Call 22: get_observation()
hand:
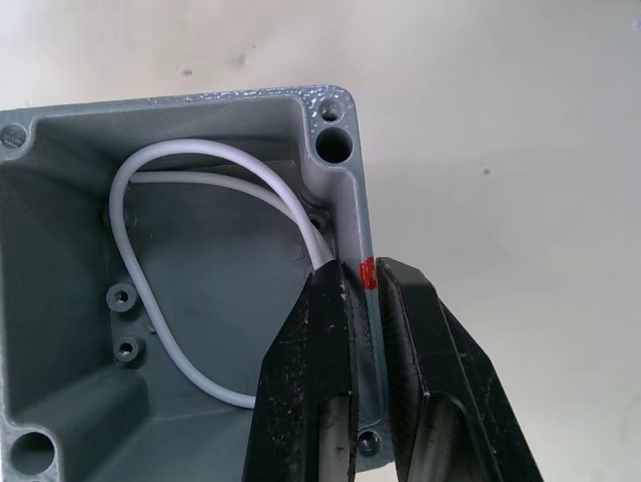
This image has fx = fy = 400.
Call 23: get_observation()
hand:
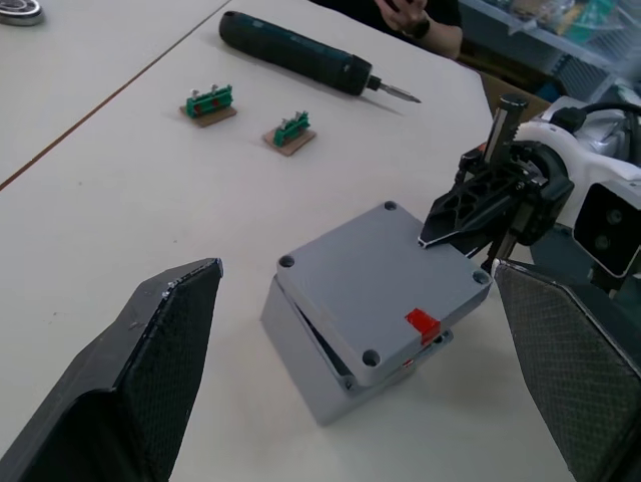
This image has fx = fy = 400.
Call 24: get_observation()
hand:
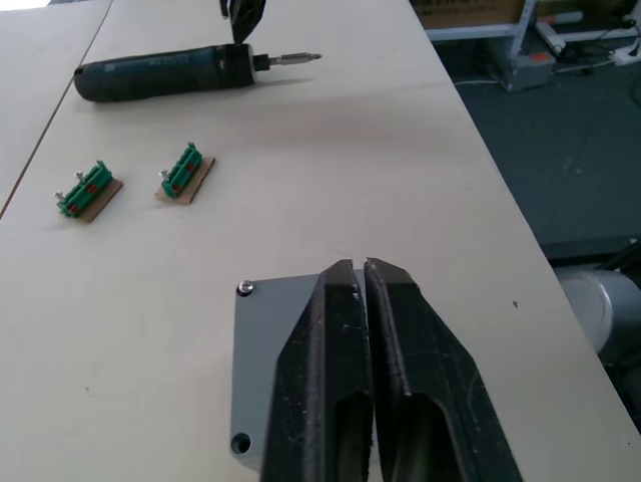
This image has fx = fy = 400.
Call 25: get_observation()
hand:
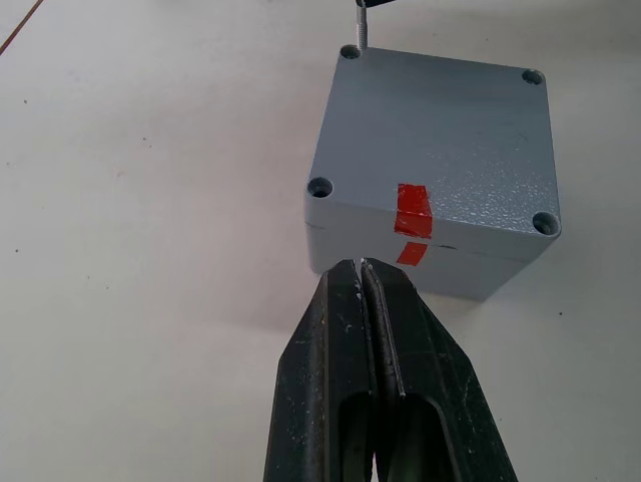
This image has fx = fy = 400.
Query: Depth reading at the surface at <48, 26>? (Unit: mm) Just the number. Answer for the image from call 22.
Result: 141
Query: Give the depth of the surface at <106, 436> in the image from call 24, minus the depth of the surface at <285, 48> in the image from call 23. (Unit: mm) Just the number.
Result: -211
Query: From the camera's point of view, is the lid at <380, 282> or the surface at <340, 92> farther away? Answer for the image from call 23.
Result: surface at <340, 92>
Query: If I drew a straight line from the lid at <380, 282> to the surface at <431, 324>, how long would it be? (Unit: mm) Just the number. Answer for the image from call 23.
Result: 29
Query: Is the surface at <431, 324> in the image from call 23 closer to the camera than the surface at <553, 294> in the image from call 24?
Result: yes
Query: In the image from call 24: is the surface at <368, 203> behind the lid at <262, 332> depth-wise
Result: yes
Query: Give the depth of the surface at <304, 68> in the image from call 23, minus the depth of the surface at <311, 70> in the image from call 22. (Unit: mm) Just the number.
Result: 289
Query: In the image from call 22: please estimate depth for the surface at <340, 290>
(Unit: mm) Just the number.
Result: 79
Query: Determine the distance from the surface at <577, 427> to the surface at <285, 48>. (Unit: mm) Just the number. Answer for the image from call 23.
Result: 425
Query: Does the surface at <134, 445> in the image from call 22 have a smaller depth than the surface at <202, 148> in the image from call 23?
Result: yes
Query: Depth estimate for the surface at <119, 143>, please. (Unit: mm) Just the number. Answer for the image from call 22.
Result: 89
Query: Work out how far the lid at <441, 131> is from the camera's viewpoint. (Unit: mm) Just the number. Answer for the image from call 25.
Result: 126
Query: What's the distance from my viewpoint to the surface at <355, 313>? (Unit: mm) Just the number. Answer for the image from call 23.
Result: 171
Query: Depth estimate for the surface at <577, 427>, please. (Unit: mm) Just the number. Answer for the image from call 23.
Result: 69
